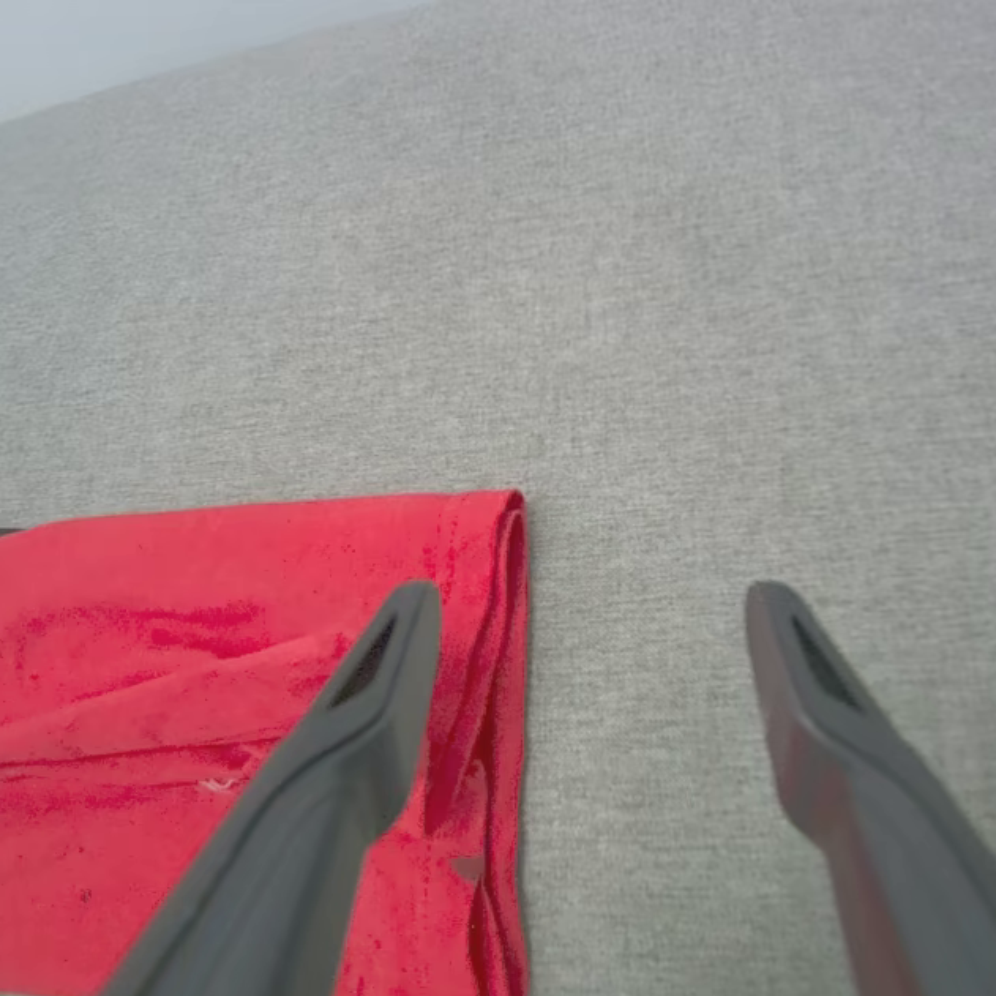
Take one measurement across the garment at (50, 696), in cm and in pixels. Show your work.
Physical size ≈ 12.8 cm
Edges: (50, 524), (50, 995)
Size in the image = 995 - 524 = 471 px
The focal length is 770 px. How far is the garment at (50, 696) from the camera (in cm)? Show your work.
Depth = focal length * physical size / size in the image = 770 * 12.8 / 471 = 20.9 cm
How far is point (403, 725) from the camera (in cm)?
8.6
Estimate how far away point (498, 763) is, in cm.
18.3
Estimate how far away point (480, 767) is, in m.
0.180
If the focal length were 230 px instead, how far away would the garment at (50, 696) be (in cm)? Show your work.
Depth = focal length * physical size / size in the image = 230 * 12.8 / 471 = 6.3 cm
